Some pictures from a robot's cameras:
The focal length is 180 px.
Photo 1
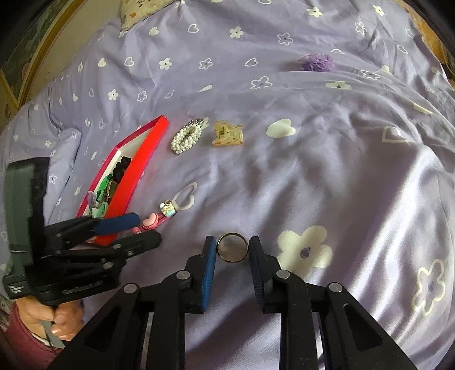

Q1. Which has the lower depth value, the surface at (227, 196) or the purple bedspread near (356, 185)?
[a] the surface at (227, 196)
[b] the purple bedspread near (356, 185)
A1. b

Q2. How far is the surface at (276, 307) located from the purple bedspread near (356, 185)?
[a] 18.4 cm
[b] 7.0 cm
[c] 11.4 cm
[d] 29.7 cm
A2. c

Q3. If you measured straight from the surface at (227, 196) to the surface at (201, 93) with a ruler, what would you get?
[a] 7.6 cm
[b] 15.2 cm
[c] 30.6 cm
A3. c

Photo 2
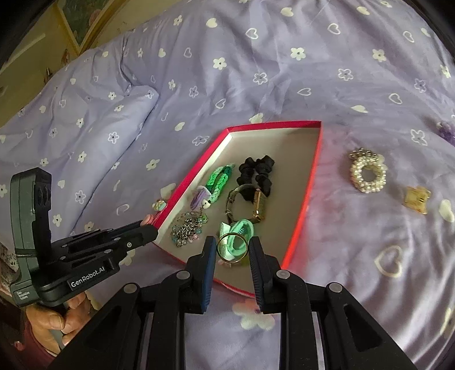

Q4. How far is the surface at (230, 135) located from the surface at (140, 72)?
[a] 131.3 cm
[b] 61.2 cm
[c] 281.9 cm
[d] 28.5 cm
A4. b

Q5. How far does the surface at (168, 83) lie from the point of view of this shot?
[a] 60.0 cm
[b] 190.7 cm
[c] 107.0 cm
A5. a

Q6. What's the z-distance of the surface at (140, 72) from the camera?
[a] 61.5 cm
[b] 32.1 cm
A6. a

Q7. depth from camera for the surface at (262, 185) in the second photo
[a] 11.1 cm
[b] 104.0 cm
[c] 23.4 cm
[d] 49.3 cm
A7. c

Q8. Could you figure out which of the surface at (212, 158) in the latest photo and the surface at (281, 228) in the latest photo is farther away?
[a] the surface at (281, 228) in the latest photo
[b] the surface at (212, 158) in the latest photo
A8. b

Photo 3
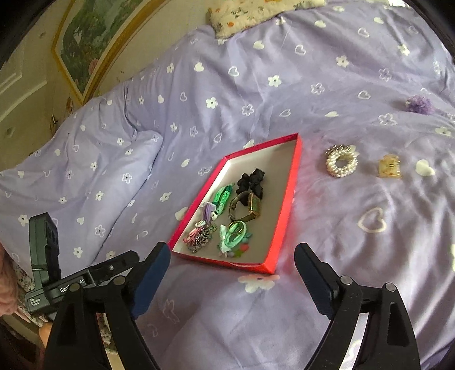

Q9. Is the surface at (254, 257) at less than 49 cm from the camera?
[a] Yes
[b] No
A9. a

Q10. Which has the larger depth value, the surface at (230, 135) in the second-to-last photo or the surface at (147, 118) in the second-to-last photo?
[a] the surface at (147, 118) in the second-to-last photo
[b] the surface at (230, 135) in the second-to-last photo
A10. a

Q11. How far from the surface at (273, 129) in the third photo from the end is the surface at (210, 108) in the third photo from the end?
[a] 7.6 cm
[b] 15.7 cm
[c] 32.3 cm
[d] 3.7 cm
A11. b

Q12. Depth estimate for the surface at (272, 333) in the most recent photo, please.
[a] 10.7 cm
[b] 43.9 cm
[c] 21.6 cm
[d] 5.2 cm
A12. a

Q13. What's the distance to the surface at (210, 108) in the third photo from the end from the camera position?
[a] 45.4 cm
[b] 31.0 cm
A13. b

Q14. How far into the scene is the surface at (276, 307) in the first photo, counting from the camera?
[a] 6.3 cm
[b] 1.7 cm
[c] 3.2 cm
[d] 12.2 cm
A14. a

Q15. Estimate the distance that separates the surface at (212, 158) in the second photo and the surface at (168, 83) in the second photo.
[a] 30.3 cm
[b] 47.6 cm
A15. b

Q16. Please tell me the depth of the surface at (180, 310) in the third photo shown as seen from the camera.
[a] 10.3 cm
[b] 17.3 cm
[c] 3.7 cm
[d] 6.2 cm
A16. b

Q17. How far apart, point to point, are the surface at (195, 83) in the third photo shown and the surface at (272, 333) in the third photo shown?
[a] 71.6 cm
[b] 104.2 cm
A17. a

